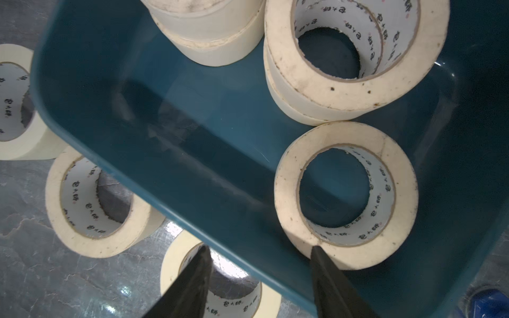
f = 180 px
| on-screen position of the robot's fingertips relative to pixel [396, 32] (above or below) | Below. |
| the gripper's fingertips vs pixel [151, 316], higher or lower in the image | Higher. |
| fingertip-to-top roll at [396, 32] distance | 0.168 m. |
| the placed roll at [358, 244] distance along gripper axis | 0.043 m. |
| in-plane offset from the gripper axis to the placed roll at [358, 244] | Right by 0.084 m, then down by 0.045 m. |
